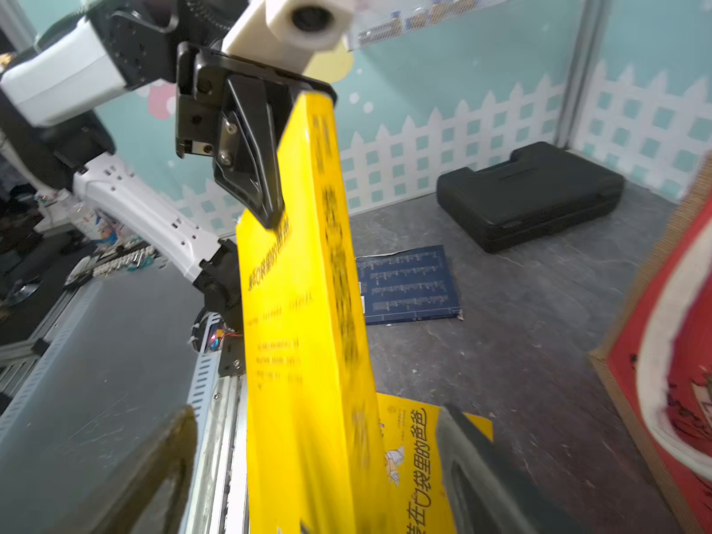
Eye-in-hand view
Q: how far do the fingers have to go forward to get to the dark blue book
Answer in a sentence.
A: It's 37.9 cm.
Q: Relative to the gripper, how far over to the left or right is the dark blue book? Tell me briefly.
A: About 14.7 cm right.
